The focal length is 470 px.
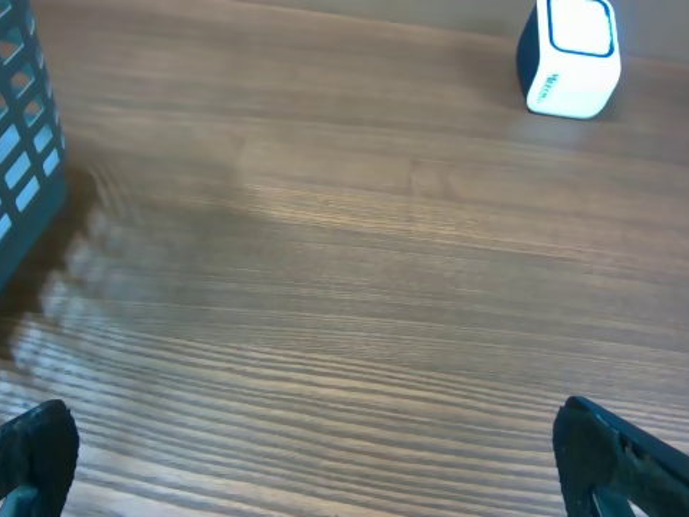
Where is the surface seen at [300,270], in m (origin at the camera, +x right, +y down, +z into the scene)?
(-0.035, 0.010, 0.364)

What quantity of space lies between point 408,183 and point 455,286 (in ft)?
0.383

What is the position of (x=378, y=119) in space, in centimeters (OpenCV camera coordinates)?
(3.5, -14.6, 49.3)

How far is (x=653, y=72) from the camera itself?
63.0 centimetres

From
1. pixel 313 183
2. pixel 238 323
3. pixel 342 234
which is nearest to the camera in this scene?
pixel 238 323

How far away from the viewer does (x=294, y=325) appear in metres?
0.334

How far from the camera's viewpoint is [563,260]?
410mm

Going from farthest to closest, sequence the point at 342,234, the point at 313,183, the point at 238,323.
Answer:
the point at 313,183
the point at 342,234
the point at 238,323

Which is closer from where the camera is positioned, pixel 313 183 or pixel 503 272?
pixel 503 272

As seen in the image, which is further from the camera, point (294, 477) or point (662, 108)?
point (662, 108)

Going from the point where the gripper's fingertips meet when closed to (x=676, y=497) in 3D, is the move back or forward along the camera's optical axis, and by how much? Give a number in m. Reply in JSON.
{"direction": "back", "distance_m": 0.027}

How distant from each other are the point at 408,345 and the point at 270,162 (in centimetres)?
21.2

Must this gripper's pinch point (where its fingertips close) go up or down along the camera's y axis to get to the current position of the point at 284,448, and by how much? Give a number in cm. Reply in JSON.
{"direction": "down", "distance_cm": 8.3}

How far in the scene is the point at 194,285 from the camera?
34.2cm

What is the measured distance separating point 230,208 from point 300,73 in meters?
0.219

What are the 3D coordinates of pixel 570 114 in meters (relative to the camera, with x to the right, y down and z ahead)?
(0.255, -0.163, 0.537)

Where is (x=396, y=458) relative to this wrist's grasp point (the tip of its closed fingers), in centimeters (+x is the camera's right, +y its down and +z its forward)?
(3.8, 9.0, 19.5)

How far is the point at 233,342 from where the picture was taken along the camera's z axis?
0.319 m

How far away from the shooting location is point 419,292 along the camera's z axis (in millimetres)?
368

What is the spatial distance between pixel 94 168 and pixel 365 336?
27.8cm

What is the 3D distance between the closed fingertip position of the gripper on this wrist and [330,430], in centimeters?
21.3

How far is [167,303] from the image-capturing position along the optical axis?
1.082ft

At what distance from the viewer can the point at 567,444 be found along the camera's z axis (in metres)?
0.091

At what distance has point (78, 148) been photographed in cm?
40.9

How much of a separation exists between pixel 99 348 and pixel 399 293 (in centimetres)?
21.8

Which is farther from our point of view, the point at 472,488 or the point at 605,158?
the point at 605,158

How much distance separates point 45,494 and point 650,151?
0.610 metres
